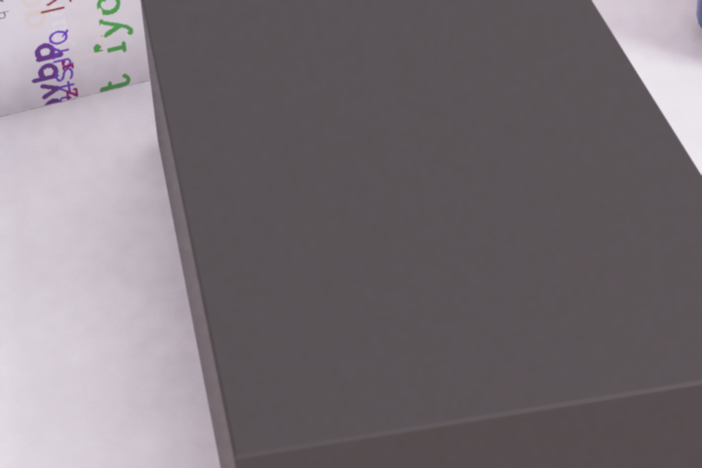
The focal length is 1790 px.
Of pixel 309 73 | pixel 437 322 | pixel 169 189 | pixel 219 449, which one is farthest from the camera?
pixel 169 189

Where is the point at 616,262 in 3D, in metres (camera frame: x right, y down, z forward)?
(0.072, 0.008, 0.488)

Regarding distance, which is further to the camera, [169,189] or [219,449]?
[169,189]

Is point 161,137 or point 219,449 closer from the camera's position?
point 219,449

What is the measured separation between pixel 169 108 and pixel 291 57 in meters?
0.047

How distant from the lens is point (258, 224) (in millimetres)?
508

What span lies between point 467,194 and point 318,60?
90mm

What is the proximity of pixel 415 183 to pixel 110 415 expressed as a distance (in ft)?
0.387

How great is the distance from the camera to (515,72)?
22.44 inches

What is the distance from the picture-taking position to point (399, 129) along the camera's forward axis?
1.789 feet

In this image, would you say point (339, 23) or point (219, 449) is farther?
point (339, 23)

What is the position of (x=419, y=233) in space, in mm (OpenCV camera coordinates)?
(19, 0, 502)

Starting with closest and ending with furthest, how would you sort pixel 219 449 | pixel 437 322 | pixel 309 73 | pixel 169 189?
pixel 437 322, pixel 219 449, pixel 309 73, pixel 169 189

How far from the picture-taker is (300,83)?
1.868 ft

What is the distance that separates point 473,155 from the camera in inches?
20.96

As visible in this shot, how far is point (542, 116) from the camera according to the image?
21.58 inches

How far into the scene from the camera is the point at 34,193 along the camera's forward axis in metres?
0.643

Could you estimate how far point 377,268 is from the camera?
49.0 cm

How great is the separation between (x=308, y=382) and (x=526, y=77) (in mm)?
158

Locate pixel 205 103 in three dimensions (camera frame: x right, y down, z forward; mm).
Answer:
(-46, -41, 562)

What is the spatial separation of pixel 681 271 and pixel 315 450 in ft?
0.384

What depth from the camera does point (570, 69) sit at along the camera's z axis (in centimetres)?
57.0

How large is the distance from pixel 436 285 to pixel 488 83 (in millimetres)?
105
